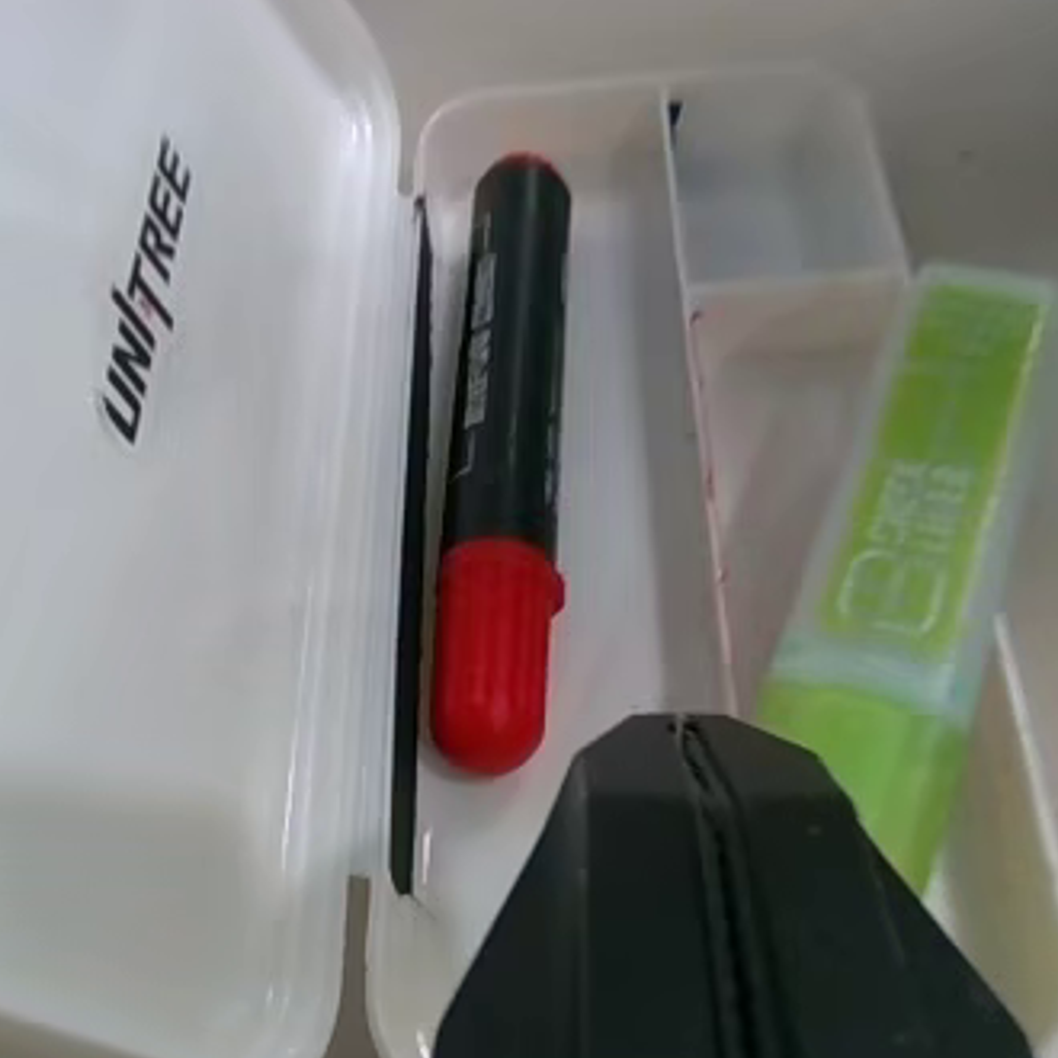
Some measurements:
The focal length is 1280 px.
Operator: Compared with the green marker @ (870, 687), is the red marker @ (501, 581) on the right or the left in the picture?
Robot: left
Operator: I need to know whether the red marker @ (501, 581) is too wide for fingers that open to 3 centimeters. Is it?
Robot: no
